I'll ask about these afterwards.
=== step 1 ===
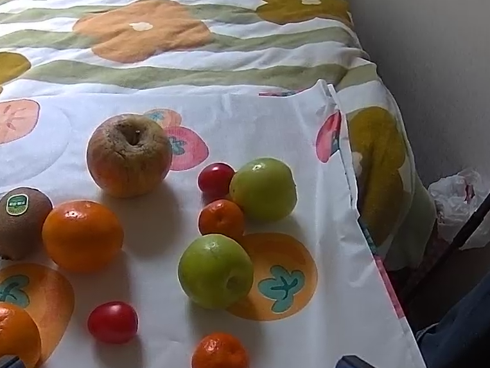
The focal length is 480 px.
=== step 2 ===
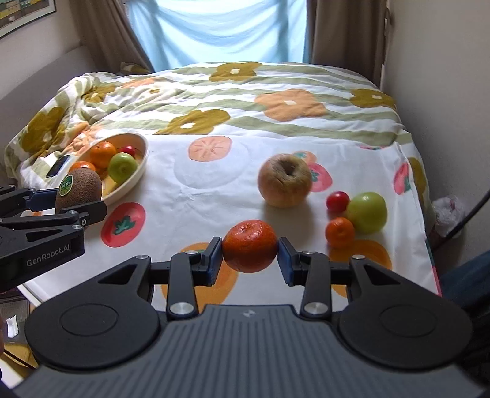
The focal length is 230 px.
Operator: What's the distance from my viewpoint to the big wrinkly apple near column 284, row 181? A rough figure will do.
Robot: 270 mm
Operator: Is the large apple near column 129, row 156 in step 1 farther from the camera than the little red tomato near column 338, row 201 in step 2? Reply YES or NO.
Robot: YES
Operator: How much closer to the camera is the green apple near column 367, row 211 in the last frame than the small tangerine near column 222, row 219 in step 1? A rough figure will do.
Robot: 123 mm
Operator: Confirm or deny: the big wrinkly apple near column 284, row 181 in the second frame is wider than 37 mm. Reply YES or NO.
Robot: YES
